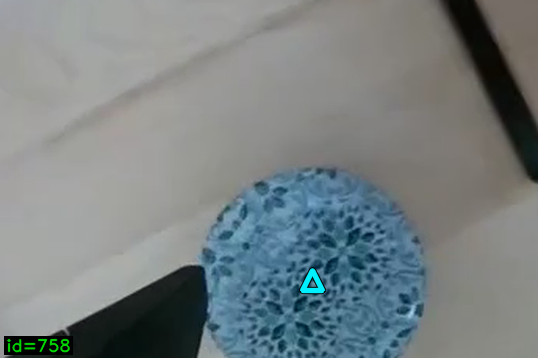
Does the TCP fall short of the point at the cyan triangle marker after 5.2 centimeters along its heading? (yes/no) No.
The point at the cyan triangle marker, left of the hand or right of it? left
